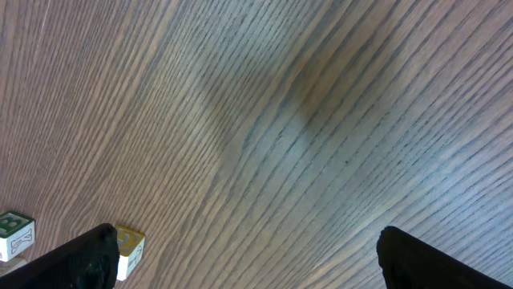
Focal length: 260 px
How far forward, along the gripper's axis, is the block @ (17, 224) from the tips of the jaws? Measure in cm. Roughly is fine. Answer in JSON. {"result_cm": 13}
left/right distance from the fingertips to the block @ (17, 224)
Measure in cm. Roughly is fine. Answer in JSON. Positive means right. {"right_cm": -24}
